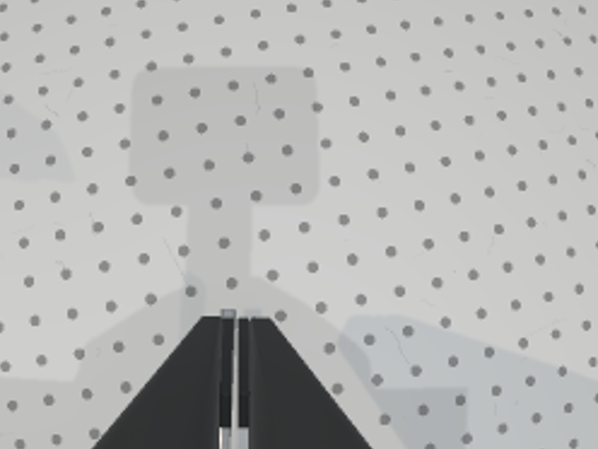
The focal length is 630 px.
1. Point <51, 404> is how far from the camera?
0.153 metres
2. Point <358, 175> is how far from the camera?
0.171 metres
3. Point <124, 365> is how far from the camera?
0.157 metres
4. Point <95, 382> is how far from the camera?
0.155 metres
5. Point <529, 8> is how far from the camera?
0.187 metres
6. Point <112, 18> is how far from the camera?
0.174 metres
